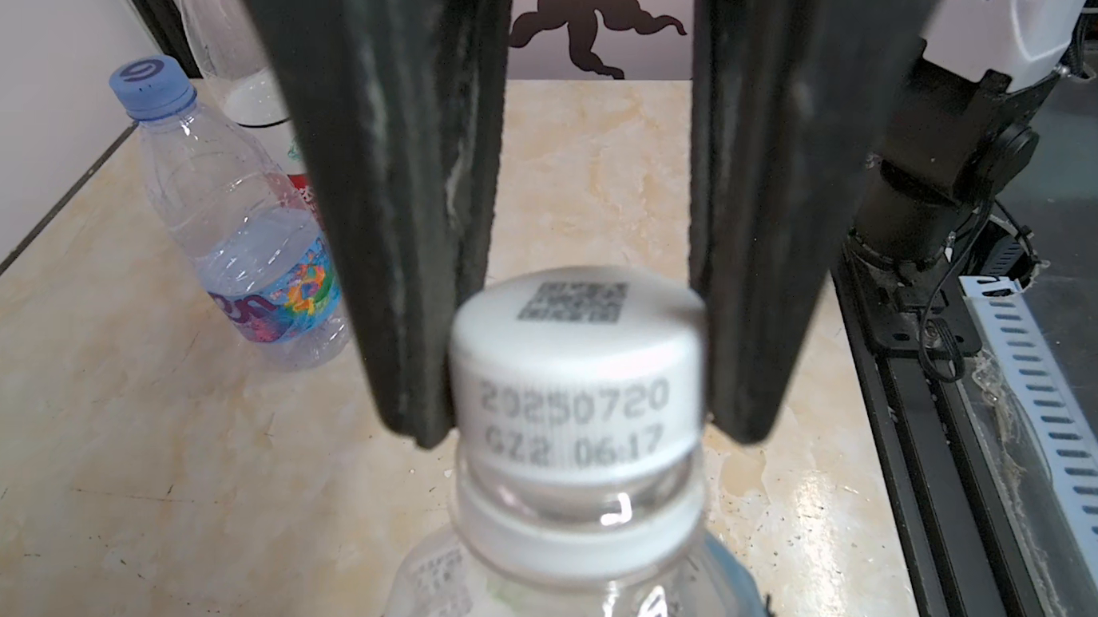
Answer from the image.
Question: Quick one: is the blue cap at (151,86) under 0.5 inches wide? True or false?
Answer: false

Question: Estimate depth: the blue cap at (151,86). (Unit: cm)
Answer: 25.5 centimeters

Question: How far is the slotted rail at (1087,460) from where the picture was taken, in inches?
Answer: 12.7 inches

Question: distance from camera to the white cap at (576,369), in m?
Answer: 0.055 meters

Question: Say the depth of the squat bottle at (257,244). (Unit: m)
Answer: 0.313 meters

